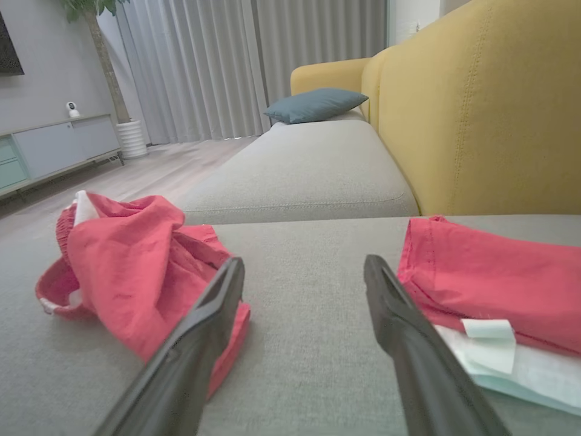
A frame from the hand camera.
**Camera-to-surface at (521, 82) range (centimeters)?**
Roughly 42.3 cm

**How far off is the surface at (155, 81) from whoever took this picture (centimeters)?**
Roughly 386.1 cm

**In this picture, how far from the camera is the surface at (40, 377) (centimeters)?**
Roughly 22.3 cm

